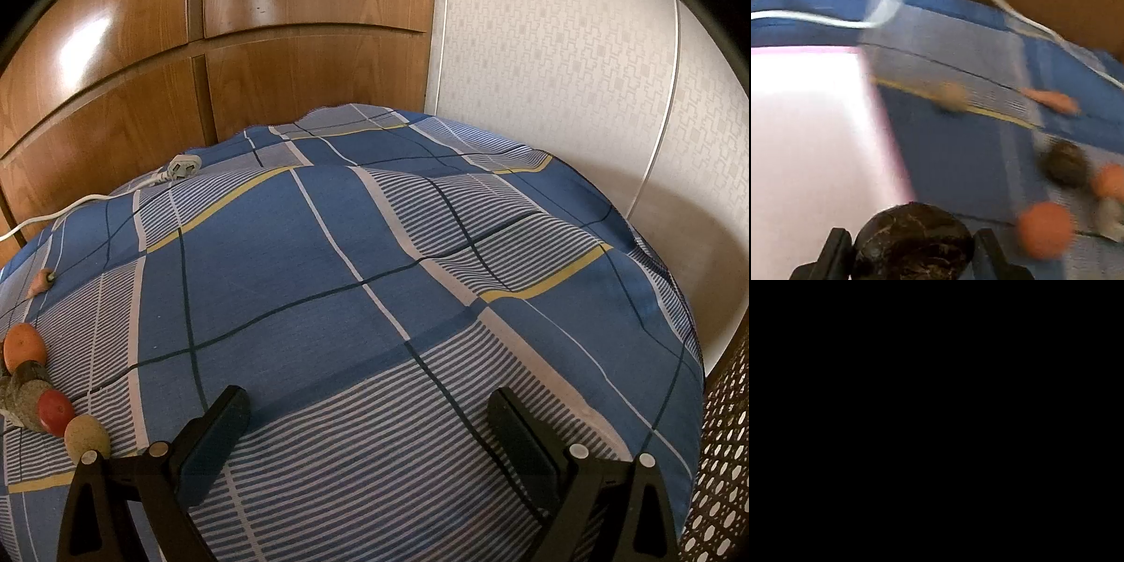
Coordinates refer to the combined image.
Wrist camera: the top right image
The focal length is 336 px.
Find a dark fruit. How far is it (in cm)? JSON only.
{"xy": [913, 260], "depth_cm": 9.7}
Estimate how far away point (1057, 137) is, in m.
0.302
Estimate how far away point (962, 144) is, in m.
0.257
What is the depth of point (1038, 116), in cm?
31.2
